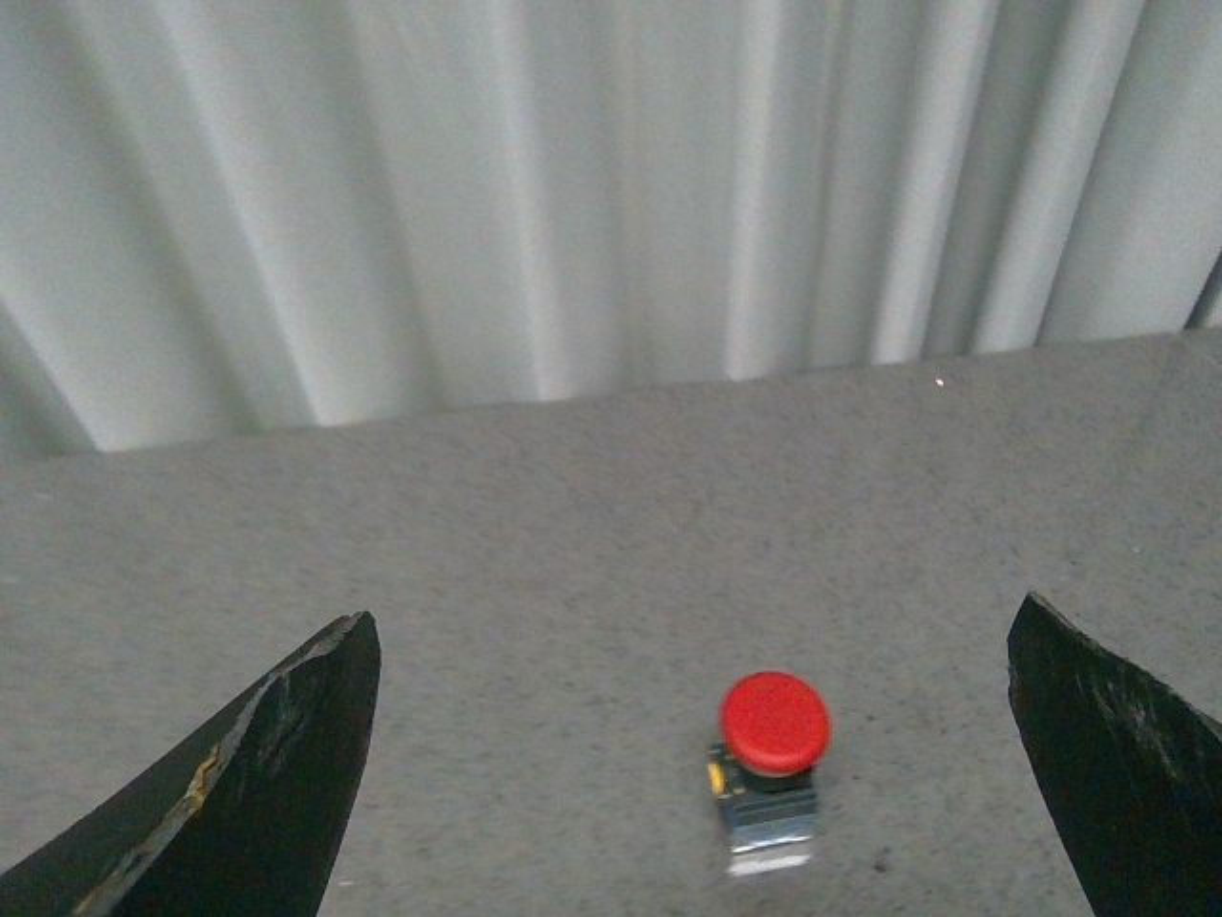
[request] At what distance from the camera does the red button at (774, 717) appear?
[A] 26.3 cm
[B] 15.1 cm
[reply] A
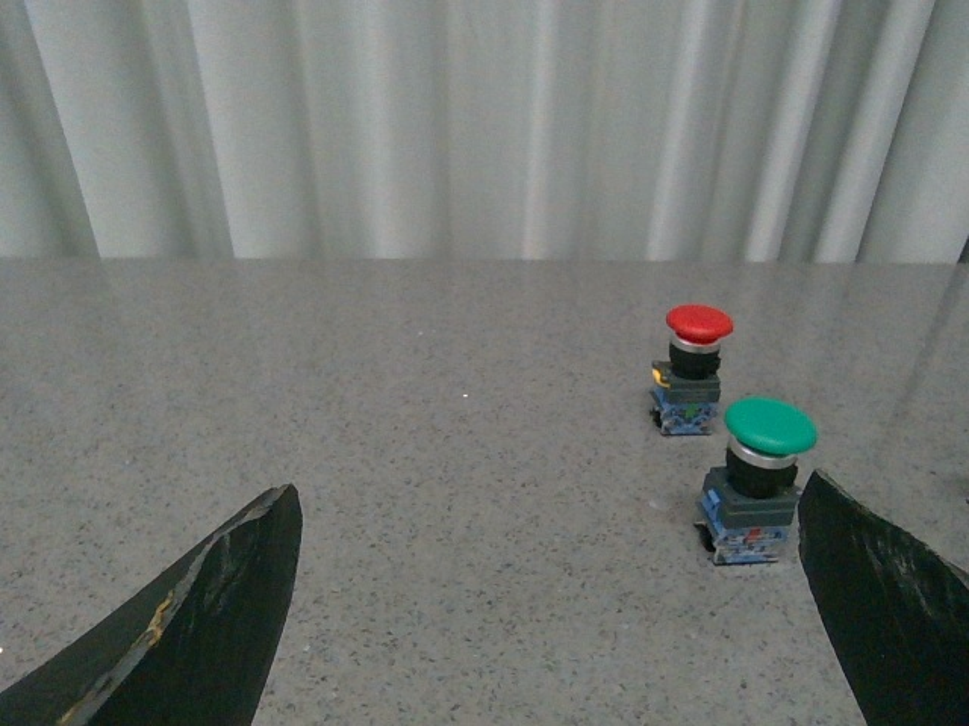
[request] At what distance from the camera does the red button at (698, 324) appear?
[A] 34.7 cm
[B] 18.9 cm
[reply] A
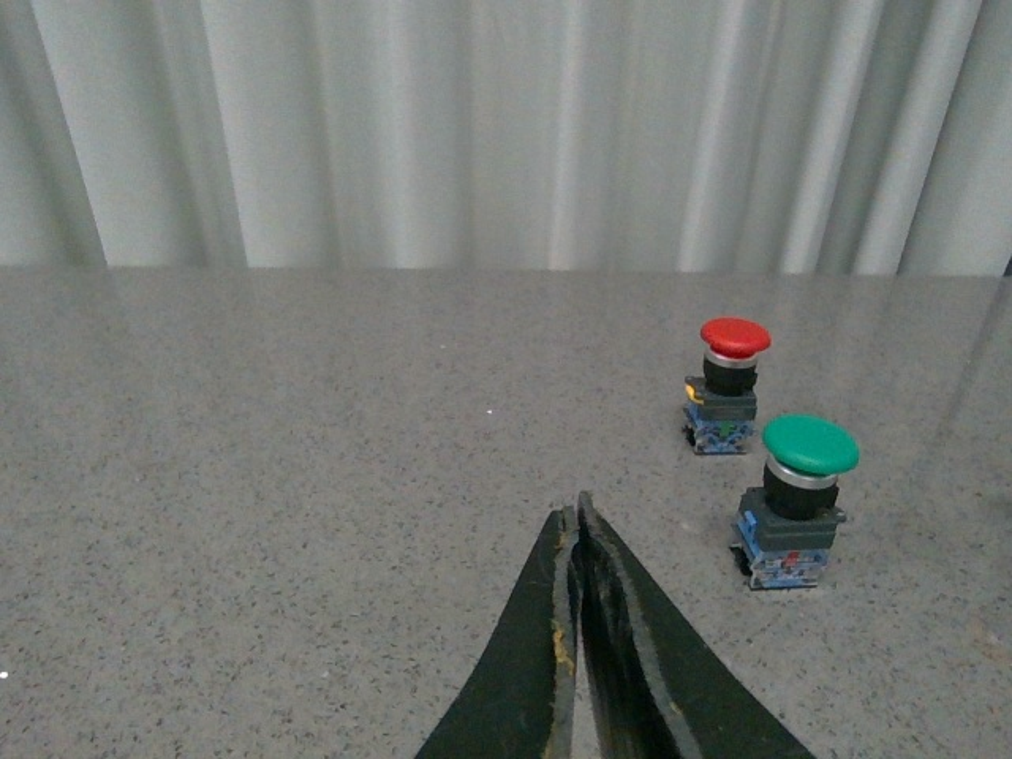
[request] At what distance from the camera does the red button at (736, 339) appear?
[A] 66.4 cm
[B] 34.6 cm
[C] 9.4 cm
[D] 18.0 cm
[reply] B
